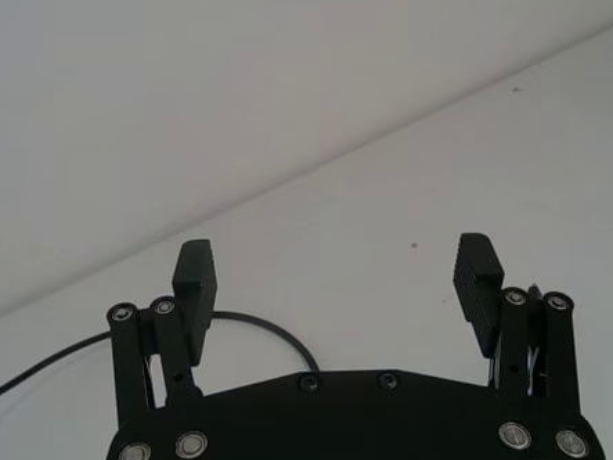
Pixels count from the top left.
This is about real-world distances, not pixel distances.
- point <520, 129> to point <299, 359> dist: 0.359 m
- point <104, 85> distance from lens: 0.420 m
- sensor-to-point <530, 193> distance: 0.468 m
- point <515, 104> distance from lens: 0.611 m
